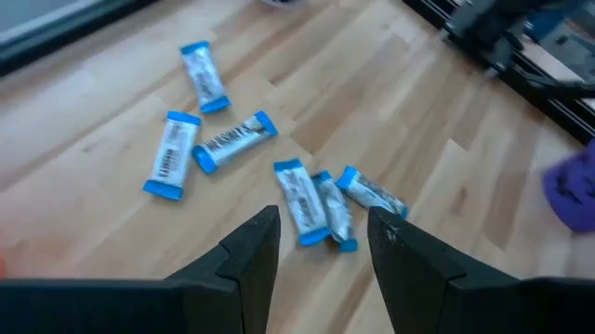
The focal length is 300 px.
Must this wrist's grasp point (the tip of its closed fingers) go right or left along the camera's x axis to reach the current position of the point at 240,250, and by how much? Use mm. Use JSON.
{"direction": "left", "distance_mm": 24}

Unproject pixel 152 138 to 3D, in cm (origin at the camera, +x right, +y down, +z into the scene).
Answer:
(-15.0, -3.1, 30.6)

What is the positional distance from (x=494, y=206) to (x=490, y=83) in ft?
0.782

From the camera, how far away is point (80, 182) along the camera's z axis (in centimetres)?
27.1

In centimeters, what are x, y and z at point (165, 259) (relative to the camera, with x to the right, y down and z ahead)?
(-12.0, 8.0, 26.7)

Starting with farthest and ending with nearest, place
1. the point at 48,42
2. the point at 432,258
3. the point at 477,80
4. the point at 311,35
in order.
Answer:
the point at 477,80 → the point at 311,35 → the point at 48,42 → the point at 432,258

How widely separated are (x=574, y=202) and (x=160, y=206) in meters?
0.525

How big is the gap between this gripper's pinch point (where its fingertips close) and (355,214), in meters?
0.239

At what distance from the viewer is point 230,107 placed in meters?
0.347

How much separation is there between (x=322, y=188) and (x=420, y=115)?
213 millimetres

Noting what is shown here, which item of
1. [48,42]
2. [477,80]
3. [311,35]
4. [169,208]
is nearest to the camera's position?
[169,208]

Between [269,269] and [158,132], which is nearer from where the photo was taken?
[269,269]

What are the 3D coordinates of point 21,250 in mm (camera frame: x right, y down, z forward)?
(-223, 65, 239)

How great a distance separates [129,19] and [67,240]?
0.260 m

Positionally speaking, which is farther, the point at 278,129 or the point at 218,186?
the point at 278,129

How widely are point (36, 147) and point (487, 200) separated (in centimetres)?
51.9

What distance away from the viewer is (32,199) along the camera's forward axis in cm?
25.4

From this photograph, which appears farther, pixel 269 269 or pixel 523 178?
pixel 523 178

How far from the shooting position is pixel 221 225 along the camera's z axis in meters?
0.292

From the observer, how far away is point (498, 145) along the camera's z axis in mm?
461

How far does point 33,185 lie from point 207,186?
5.76 inches

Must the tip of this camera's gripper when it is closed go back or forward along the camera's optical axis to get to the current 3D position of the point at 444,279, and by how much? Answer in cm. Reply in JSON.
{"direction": "back", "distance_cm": 5.0}

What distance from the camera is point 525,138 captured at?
48.7 centimetres

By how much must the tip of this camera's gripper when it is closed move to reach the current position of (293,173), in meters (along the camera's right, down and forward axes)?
(-0.017, -0.014, 0.214)

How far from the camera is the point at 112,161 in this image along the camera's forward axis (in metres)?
0.286

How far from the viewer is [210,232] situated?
0.942 ft

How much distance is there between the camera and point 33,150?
269 mm
